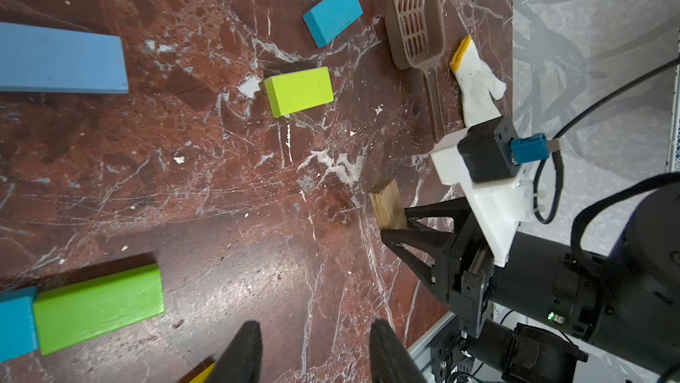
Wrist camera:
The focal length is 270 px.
Query: The green block located at column 82, row 310: how wide? (Unit: inches)
Result: 1.2 inches
Query: Please tell me the depth of the green block located at column 82, row 310 as seen from the camera. (Unit: inches)
Result: 6.2 inches
Query: Which has the larger depth value, the brown slotted scoop or the blue block located at column 24, row 57?
Result: the brown slotted scoop
